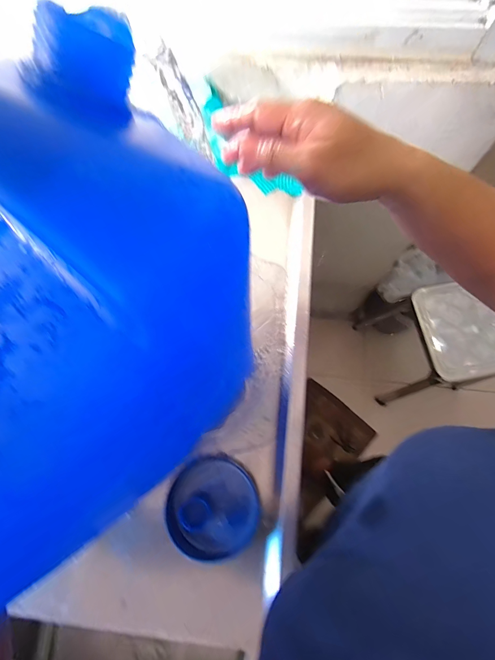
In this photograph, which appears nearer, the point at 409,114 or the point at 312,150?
the point at 312,150

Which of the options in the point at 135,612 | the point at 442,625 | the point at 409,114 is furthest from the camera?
the point at 409,114

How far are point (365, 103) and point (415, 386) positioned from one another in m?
1.08

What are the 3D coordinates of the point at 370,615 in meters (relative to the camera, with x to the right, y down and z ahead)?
(0.075, 0.174, 0.196)

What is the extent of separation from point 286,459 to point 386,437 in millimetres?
999

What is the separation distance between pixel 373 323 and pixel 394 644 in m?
1.27

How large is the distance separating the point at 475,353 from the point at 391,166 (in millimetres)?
836

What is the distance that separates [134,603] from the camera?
0.41 m

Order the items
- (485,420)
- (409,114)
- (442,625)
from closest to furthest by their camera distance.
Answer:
(442,625), (409,114), (485,420)

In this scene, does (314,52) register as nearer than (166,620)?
No

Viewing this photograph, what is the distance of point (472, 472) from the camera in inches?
8.59

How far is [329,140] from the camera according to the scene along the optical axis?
222mm

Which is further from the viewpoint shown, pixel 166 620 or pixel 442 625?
pixel 166 620

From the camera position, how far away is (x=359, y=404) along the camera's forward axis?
1322 millimetres

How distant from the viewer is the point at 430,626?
0.18 m

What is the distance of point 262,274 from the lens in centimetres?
52.6

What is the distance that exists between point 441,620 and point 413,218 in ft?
0.88

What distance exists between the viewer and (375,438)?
128.1cm

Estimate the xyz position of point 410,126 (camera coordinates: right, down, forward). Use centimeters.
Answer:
(27.9, -34.9, 55.1)

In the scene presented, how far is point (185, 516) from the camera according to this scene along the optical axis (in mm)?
426

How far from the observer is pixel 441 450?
0.25m

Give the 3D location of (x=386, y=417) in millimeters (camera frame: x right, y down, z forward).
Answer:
(558, 353, 1292)

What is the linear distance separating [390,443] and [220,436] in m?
1.05
